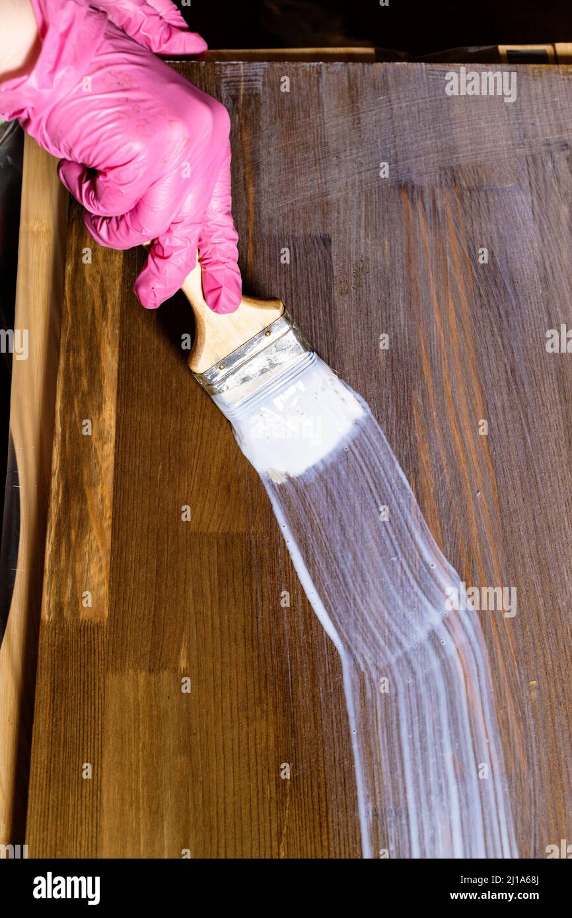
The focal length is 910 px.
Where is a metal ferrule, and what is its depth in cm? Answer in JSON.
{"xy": [256, 356], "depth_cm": 40.8}
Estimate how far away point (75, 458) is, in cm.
41.7
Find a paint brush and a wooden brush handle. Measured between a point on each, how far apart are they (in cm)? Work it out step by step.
Paint brush: at (270, 384), depth ≈ 41.5 cm
Wooden brush handle: at (224, 325), depth ≈ 40.4 cm
Offset across the image ≈ 3.2 cm
Depth offset = 41.5 − 40.4 = 1.1 cm
Distance = √(offset across the image² + depth offset²) = √(3.2² + 1.1²) = 3.4 cm
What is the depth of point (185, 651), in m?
0.40
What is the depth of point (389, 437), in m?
0.42
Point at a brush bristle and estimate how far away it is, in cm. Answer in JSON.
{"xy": [291, 418], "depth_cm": 41.9}
